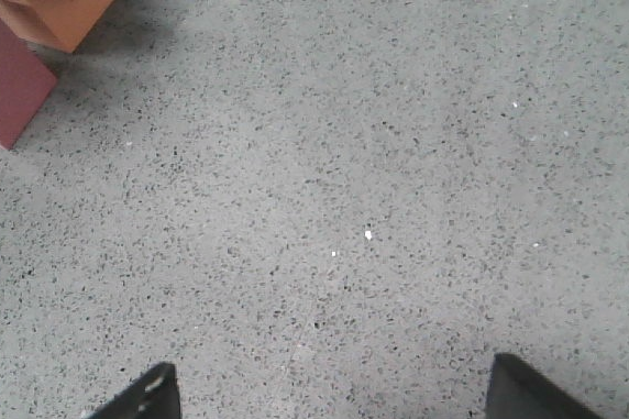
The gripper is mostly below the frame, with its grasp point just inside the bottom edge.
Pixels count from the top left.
Operator: quick check: the orange cube at pixel 56,19 left or right of the tool tip
Answer in a sentence.
Robot: I'd say left.
Operator: Please estimate how far the pink-red cube at pixel 12,89 lies ahead of the gripper tips along its pointing axis. Tell me briefly.
Robot: 0.257 m forward.
Operator: Which way should you move, and how far in each direction, so you point directly at the pink-red cube at pixel 12,89? Answer in a sentence.
Robot: Jog 0.205 m to the left and 0.046 m up.
